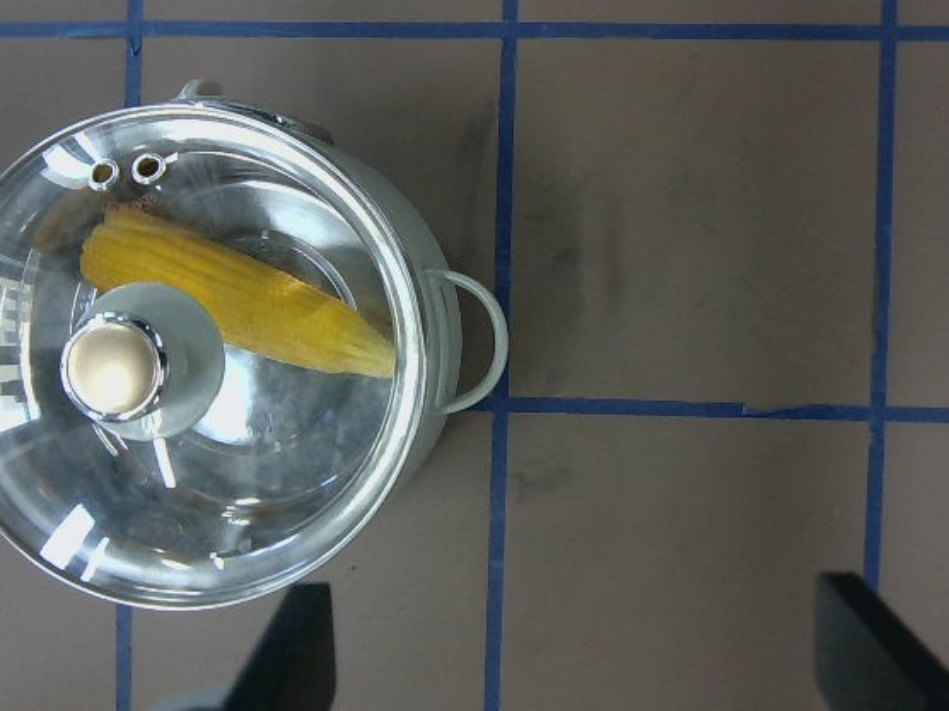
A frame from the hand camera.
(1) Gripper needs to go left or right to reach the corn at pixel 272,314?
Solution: left
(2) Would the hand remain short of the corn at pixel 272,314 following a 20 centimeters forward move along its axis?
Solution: yes
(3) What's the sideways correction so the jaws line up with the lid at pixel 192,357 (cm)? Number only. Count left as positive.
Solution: 14.6
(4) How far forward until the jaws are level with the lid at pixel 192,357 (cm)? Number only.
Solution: 17.6
